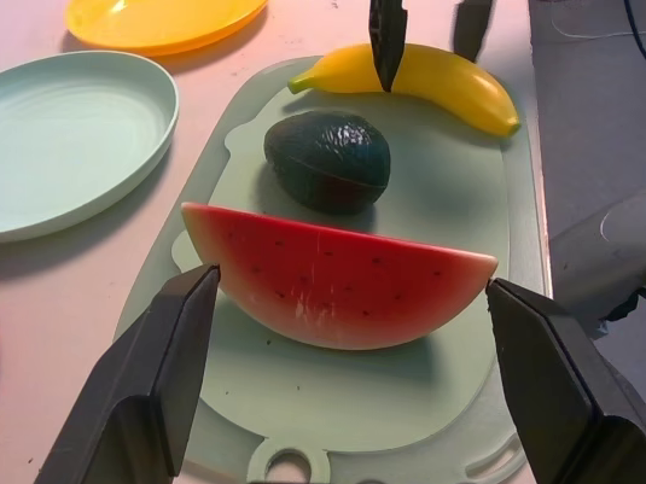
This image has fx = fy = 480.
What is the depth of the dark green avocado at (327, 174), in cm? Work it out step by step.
Real size ≈ 5.7 cm
Edges: (327, 111), (327, 213)
Size in pixels = 213 − 111 = 102 px
Depth = focal length × real size ÷ size in pixels = 480 × 5.7 ÷ 102 = 26.8 cm
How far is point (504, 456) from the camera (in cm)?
19.3
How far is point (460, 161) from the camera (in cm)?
30.6
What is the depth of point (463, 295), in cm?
18.3
